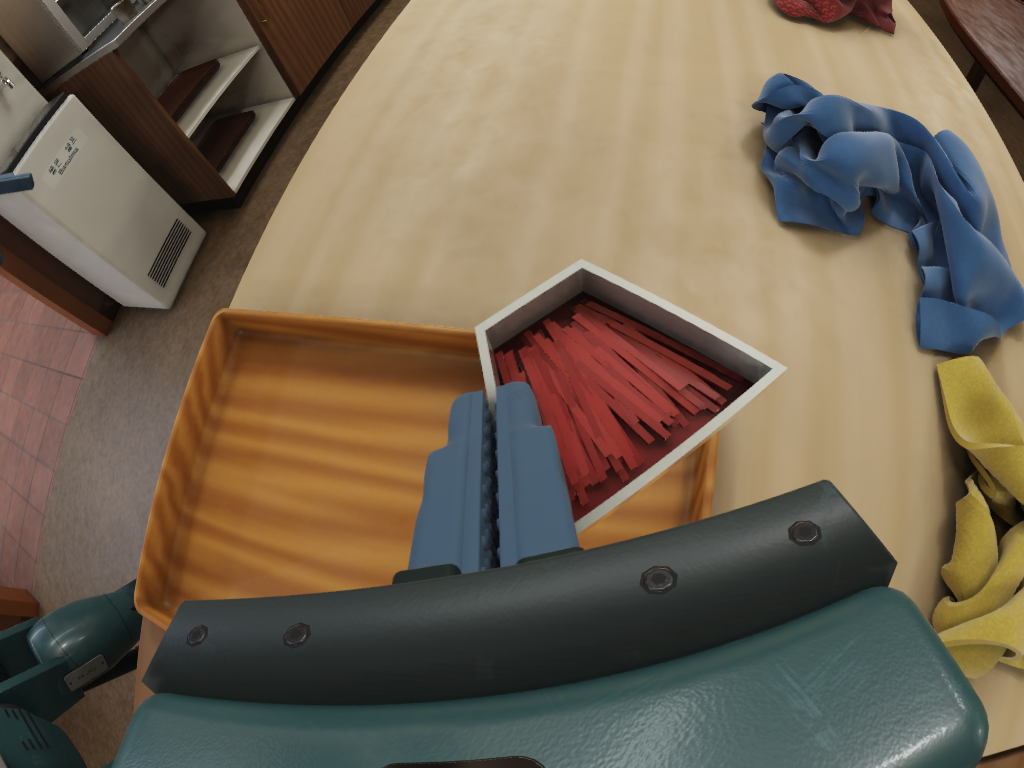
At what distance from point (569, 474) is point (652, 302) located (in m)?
0.062

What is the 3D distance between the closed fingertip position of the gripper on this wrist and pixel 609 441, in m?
0.036

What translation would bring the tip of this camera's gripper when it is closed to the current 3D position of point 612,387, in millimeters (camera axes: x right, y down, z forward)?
(38, -9, 6)

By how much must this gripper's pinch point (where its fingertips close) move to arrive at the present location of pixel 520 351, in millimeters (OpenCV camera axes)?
(7, -21, 15)

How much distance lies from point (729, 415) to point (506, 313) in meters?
0.078

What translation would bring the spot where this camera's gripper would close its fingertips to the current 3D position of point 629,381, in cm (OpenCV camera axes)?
(4.3, -1.1, 0.6)

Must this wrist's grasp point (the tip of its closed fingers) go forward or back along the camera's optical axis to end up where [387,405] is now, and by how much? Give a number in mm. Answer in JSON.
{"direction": "forward", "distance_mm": 138}

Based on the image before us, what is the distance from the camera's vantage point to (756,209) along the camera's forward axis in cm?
30.6

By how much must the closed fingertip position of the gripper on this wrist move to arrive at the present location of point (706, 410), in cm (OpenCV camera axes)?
(6.9, -0.1, 0.2)

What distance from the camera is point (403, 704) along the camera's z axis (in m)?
0.049

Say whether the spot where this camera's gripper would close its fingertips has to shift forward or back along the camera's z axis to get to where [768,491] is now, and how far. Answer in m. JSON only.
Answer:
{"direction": "forward", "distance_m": 0.089}

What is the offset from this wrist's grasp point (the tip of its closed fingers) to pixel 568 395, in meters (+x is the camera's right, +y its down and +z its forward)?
(0.023, -0.006, 0.008)

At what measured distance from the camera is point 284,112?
5.307 ft

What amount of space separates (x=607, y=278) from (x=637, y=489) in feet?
0.230

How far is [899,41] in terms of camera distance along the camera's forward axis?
369mm

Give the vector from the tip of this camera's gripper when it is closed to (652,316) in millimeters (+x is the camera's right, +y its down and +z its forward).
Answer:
(52, -33, 9)

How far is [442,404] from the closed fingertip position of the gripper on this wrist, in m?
0.138

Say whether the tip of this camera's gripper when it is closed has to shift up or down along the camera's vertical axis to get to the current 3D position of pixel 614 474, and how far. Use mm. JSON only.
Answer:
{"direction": "down", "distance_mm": 19}

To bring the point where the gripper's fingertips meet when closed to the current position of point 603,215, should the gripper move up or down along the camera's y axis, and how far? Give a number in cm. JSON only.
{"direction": "up", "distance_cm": 12.6}

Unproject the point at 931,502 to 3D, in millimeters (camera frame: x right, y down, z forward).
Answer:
(258, 73, 217)
